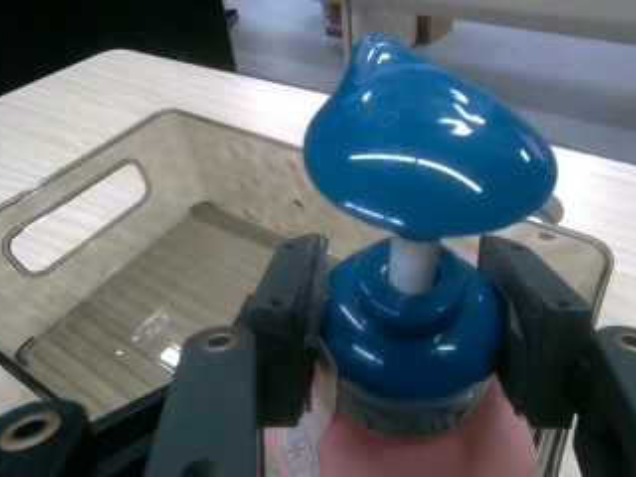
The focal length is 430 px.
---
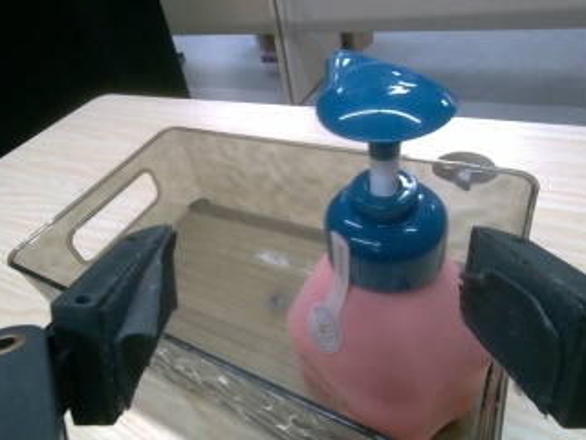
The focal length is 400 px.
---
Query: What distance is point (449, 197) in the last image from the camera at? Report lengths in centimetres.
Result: ~24.7 cm.
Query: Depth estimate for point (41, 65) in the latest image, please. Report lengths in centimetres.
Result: ~108.6 cm.
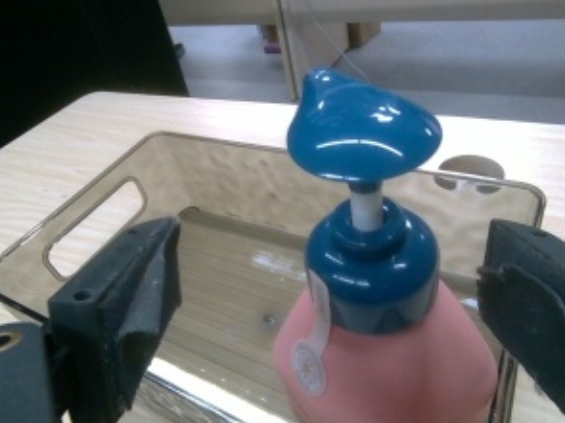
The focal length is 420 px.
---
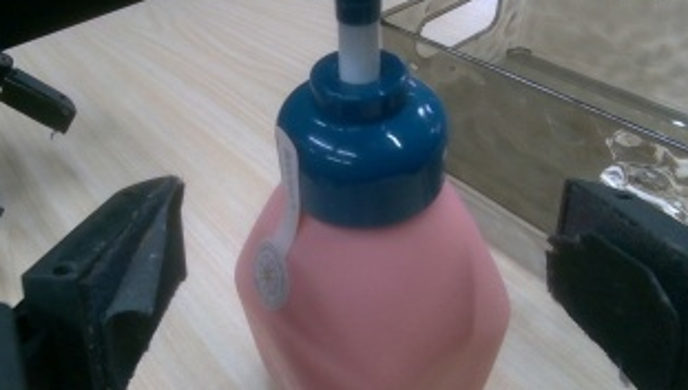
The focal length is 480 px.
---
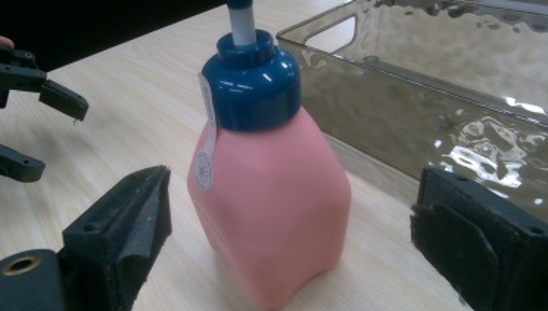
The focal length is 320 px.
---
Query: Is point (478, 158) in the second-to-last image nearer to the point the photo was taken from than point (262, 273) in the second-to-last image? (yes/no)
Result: No.
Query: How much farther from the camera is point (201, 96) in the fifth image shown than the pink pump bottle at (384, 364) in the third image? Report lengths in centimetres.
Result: 23.7 cm.
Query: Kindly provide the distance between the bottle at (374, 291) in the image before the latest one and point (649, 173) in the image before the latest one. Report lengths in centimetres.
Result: ~13.0 cm.
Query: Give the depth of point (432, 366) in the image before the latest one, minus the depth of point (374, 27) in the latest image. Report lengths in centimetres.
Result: -24.0 cm.
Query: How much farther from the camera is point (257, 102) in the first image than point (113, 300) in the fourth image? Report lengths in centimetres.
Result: 37.3 cm.
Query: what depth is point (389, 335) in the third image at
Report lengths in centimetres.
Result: ~11.6 cm.
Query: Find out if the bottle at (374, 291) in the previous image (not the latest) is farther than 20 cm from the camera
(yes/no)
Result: No.
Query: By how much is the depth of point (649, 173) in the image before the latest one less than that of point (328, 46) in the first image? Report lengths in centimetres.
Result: 204.2 cm.
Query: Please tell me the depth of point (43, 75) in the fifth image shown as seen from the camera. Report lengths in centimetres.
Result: ~27.5 cm.
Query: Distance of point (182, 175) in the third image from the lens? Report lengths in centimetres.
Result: ~33.8 cm.
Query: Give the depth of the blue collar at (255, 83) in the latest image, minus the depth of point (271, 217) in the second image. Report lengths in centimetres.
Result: -22.3 cm.
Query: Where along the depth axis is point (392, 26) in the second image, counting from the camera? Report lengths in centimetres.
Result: ~155.3 cm.
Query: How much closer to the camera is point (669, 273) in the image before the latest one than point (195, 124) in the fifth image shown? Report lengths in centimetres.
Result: 24.4 cm.
